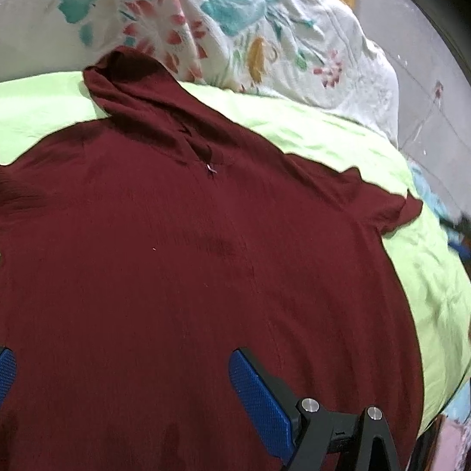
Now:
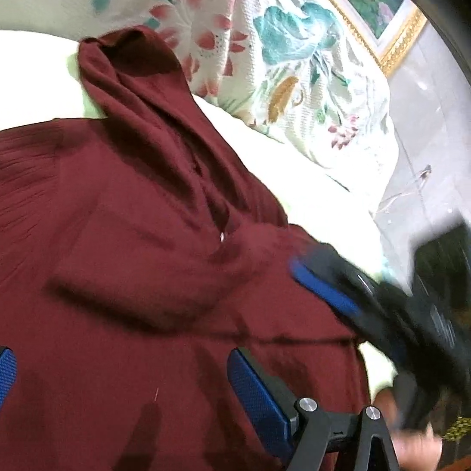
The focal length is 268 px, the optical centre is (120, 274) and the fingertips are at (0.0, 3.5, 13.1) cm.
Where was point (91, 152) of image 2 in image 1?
[104, 137]
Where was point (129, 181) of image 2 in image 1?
[132, 148]
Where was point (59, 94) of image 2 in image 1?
[77, 110]
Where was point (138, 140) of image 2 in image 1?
[134, 123]
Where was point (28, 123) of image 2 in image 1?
[60, 129]
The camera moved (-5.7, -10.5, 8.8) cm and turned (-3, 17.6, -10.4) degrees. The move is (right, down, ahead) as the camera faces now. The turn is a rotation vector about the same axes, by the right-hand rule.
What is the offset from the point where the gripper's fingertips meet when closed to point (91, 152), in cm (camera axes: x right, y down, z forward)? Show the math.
Match in image 1: (104, 137)
Lens distortion: too large to triangulate
Depth ≈ 21.0 cm
Right of the camera ≈ -2.5 cm
Down from the camera ≈ -10.4 cm
Offset = (right, down, depth) − fingertips = (-2.5, -10.4, 21.0) − (0.0, 3.5, 13.1) = (-2.5, -13.9, 7.9) cm
If I closed now, would that point be between the fingertips? no
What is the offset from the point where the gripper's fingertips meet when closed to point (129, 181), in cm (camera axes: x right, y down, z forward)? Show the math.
Match in image 1: (132, 148)
Lens distortion: too large to triangulate
Depth ≈ 21.6 cm
Right of the camera ≈ 0.7 cm
Down from the camera ≈ -7.8 cm
Offset = (right, down, depth) − fingertips = (0.7, -7.8, 21.6) − (0.0, 3.5, 13.1) = (0.7, -11.3, 8.5) cm
If I closed now, would that point be between the fingertips? no
